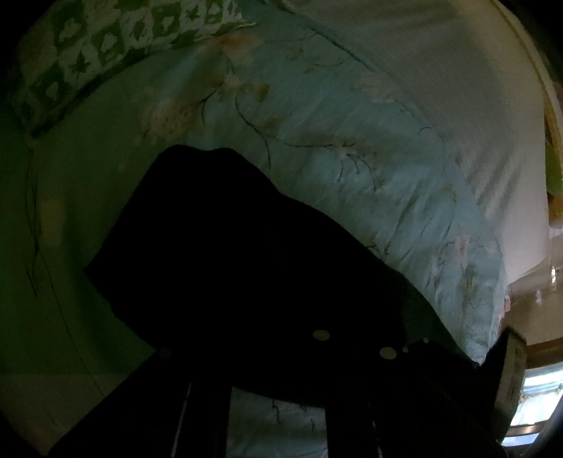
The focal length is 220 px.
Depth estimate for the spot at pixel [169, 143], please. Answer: 0.156 metres
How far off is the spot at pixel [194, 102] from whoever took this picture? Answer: 0.169 metres
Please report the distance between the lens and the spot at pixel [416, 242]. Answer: 0.281 metres
